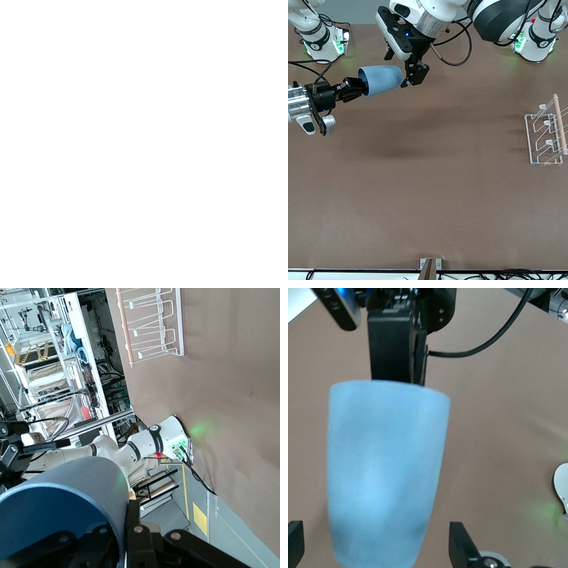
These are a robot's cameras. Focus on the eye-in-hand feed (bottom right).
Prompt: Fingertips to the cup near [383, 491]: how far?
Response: around 1.2 inches

